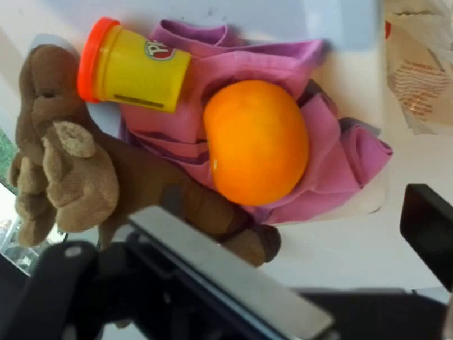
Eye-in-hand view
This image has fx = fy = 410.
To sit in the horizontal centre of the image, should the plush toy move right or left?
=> right
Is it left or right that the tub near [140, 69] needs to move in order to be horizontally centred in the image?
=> right
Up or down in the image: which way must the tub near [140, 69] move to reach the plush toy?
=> down
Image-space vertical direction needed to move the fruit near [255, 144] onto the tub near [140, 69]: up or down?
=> up
